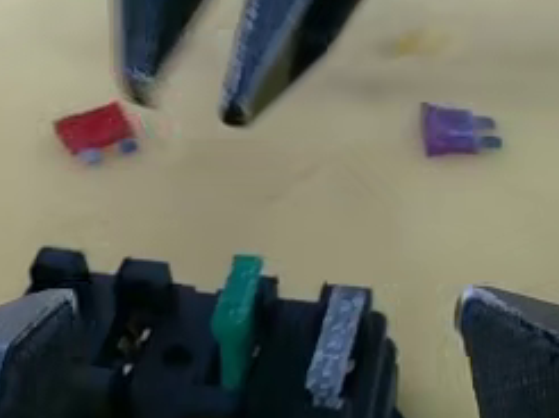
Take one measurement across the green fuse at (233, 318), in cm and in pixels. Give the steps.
Real span ≈ 2.0 cm
Endpoints: (224, 386), (243, 256)
Span in the image = √((243 − 224)² + (386 − 256)²) = 131 px
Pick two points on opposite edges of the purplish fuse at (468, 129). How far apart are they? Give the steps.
Real span ≈ 1.9 cm
Endpoints: (421, 129), (496, 129)
Span in the image = 496 − 421 = 75 px
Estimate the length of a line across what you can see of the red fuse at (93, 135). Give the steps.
Real span ≈ 2.0 cm
Endpoints: (64, 145), (135, 122)
Span in the image = √((135 − 64)² + (145 − 122)²) = 75 px
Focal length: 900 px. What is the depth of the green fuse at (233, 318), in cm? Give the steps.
Distance = focal length × real span / span in the image = 900 × 2.0 / 131 = 13.7 cm
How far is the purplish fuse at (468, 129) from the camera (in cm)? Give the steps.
Distance = focal length × real span / span in the image = 900 × 1.9 / 75 = 22.8 cm
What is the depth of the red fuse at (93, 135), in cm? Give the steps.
Distance = focal length × real span / span in the image = 900 × 2.0 / 75 = 24.0 cm
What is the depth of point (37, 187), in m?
0.227
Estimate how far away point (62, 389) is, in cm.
9.0
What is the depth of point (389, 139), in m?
0.230
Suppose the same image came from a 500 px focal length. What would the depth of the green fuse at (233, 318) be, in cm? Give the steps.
Distance = focal length × real span / span in the image = 500 × 2.0 / 131 = 7.6 cm
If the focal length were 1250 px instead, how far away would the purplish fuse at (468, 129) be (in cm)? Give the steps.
Distance = focal length × real span / span in the image = 1250 × 1.9 / 75 = 31.7 cm
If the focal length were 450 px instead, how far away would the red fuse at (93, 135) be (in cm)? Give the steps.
Distance = focal length × real span / span in the image = 450 × 2.0 / 75 = 12.0 cm
